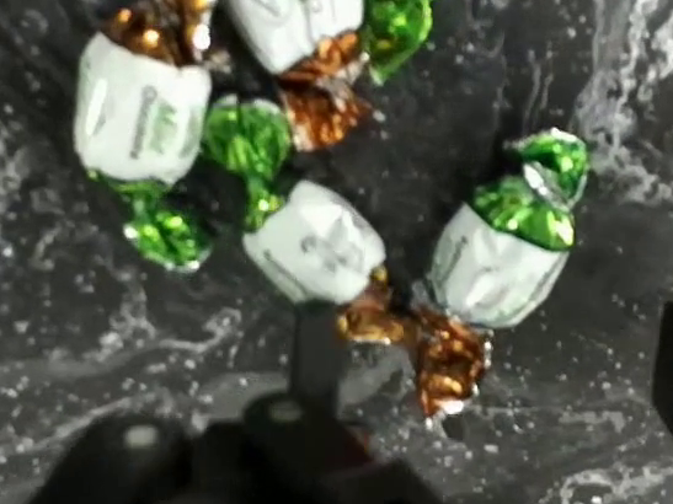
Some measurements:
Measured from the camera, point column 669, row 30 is 153 mm away.
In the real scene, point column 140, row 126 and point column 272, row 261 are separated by 34 mm, point to point.
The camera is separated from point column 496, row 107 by 159 mm.
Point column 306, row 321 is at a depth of 151 mm.
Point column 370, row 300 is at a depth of 168 mm.
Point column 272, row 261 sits 161 mm from the camera.
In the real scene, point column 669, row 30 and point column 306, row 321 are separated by 79 mm, point to point.
